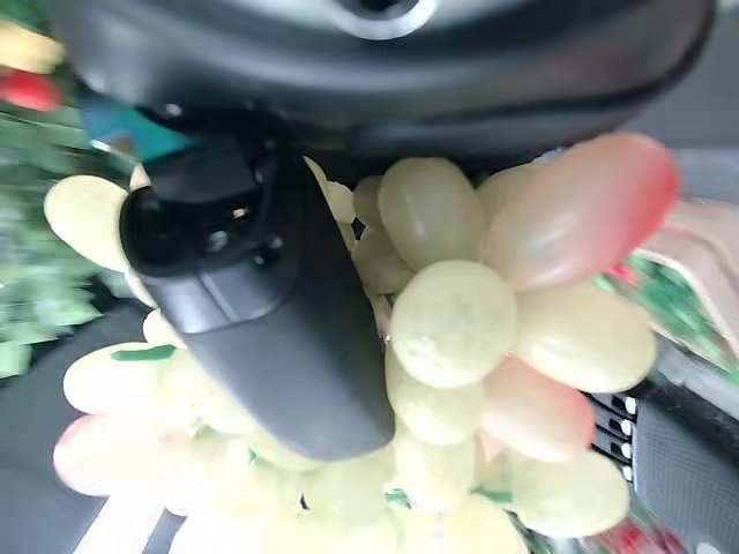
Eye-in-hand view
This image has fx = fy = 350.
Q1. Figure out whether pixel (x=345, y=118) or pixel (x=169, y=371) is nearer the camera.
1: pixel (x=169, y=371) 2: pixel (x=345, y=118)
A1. 2

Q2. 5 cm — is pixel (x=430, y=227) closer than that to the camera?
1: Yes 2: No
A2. 2

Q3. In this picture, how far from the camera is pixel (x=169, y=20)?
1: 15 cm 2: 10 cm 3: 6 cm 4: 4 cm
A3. 4

